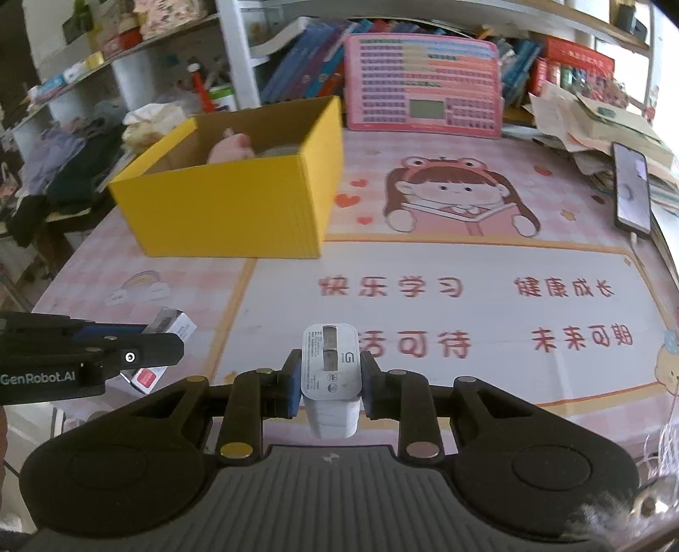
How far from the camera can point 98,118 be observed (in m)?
0.525

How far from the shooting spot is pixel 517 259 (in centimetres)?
30.0

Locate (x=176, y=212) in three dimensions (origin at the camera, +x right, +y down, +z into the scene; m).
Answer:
(-0.162, -0.075, 0.307)

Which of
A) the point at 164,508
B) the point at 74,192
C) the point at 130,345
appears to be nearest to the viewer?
the point at 164,508

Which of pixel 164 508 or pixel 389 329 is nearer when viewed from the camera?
pixel 164 508

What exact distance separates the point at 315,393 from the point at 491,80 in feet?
2.168

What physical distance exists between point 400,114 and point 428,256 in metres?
0.379

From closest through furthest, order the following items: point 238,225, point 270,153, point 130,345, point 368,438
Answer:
point 130,345 → point 368,438 → point 238,225 → point 270,153

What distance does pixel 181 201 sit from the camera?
0.295 meters

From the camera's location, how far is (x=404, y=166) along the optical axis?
0.457 meters

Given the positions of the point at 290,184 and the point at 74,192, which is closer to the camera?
the point at 290,184

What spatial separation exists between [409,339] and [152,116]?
24.64 inches

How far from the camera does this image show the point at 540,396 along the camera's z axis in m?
0.198

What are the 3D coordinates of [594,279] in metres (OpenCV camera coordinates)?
(0.303, -0.004, 0.266)

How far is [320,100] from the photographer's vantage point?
0.387 meters

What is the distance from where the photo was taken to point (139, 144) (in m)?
0.513

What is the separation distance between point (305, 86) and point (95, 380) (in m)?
0.715

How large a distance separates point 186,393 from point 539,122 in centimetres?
61.9

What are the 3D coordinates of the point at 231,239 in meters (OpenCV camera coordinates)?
(-0.103, -0.046, 0.325)

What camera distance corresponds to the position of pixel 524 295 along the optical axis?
0.266 metres

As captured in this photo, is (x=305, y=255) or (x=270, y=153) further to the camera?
(x=270, y=153)

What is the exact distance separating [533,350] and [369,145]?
1.414 ft

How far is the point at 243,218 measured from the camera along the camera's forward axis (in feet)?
0.988
